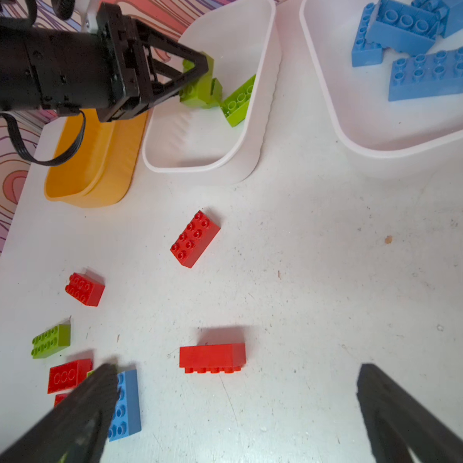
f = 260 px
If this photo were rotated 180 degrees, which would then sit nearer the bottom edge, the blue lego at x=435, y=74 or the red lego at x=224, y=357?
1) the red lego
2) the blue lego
2
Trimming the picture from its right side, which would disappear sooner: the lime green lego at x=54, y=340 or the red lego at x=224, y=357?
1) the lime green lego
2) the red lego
2
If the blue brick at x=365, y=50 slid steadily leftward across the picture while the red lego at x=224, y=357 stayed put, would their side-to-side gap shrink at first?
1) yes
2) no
1
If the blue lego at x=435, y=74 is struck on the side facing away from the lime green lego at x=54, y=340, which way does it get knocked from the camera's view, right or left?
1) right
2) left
2
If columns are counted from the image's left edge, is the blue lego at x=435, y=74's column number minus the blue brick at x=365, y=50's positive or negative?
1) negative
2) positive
2
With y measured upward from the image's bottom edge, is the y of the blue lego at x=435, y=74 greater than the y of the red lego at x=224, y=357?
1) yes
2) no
1
